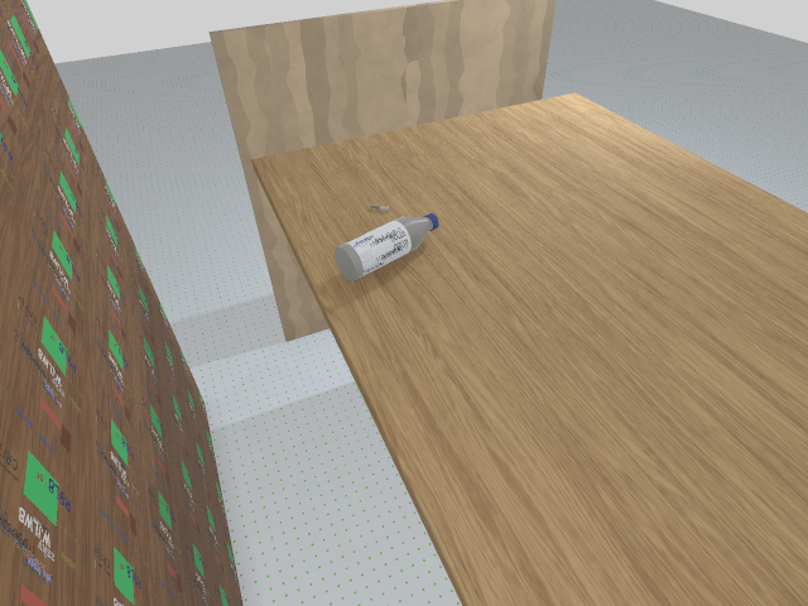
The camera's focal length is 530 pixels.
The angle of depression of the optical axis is 42 deg.
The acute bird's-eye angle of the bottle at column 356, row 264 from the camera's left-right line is 40 deg.
